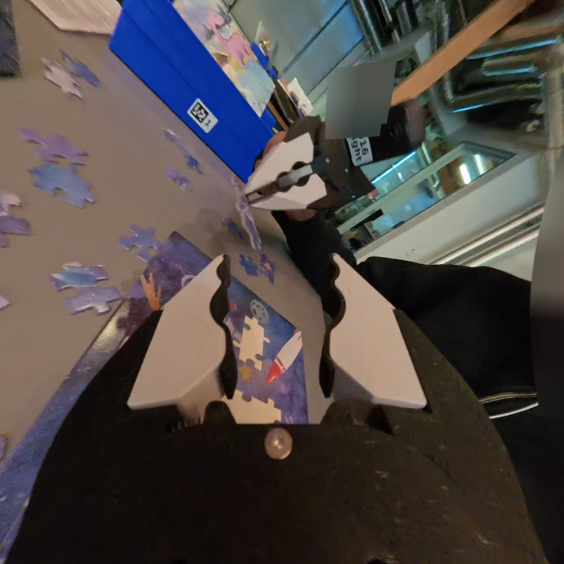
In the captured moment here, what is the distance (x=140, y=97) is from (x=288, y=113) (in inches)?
51.36

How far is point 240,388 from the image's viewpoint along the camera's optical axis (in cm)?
20.5

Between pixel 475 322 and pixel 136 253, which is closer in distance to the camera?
pixel 136 253

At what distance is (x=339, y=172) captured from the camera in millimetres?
275

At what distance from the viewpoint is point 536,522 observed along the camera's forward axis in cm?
19.6

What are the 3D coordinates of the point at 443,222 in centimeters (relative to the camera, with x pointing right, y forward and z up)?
(191.4, 281.1, 70.3)

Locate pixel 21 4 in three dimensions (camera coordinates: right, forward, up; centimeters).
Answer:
(-26.0, 23.6, 27.7)

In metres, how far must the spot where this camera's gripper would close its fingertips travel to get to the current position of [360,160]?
0.199

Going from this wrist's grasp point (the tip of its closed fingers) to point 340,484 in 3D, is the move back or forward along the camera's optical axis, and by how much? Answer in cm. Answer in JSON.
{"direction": "back", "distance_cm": 10.8}

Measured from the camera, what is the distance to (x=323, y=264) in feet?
1.523

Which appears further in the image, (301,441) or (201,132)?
(201,132)

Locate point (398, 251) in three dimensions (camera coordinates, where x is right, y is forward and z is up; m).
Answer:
(1.517, 3.083, 0.404)

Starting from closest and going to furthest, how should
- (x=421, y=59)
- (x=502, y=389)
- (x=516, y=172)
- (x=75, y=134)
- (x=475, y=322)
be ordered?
(x=75, y=134), (x=502, y=389), (x=475, y=322), (x=516, y=172), (x=421, y=59)

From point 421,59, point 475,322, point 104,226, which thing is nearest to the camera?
point 104,226

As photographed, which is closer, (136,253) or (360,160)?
(136,253)

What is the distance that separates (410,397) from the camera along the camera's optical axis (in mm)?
63

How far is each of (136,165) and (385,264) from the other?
17.39 inches

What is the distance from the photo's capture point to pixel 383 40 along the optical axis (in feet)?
13.820

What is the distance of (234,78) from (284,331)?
1.713 feet

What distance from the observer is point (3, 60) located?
0.570 feet

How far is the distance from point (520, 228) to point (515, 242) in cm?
23.8

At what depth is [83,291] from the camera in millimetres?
148

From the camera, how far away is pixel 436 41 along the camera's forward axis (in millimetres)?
2854

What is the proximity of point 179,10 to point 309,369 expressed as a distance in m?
0.632

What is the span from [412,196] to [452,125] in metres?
1.055

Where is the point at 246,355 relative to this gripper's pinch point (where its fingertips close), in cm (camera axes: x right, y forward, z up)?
(-3.5, 8.0, -8.7)

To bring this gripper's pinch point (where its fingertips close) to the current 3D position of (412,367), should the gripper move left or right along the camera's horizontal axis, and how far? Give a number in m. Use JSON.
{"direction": "right", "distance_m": 0.039}
